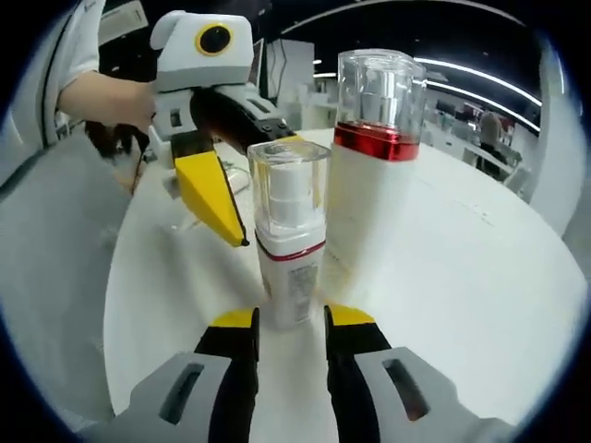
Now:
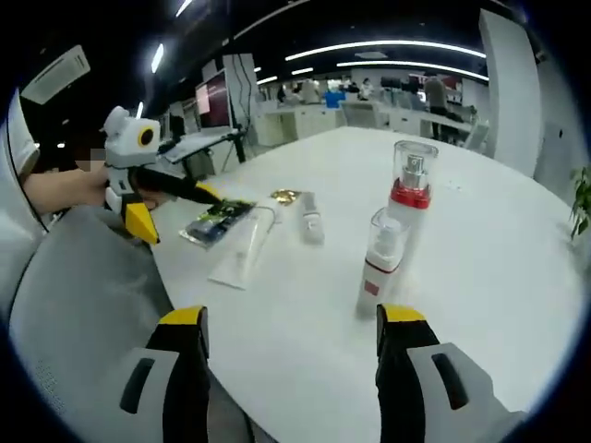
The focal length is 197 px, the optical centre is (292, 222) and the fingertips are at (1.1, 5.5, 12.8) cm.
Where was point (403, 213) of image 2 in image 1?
[351, 166]
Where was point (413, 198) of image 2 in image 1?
[369, 138]
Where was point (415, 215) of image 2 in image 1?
[372, 169]
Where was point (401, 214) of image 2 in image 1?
[348, 167]
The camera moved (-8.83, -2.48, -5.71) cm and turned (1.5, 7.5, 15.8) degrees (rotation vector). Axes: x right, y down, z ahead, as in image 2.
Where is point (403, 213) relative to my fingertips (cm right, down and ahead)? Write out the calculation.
Same point in image 1: (351, 166)
Lens distortion: too large to triangulate
Depth ≈ 15.2 cm
Right of the camera ≈ 9.7 cm
Down from the camera ≈ -0.8 cm
Offset = (right, down, depth) − fingertips = (9.7, -0.8, 15.2) − (1.1, 5.5, 12.8) = (8.6, -6.3, 2.4) cm
Between the fingers? no
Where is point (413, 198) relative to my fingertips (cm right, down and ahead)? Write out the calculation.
Same point in image 1: (369, 138)
Lens distortion: too large to triangulate
Depth ≈ 14.0 cm
Right of the camera ≈ 10.0 cm
Down from the camera ≈ -1.9 cm
Offset = (right, down, depth) − fingertips = (10.0, -1.9, 14.0) − (1.1, 5.5, 12.8) = (8.9, -7.4, 1.2) cm
Between the fingers? no
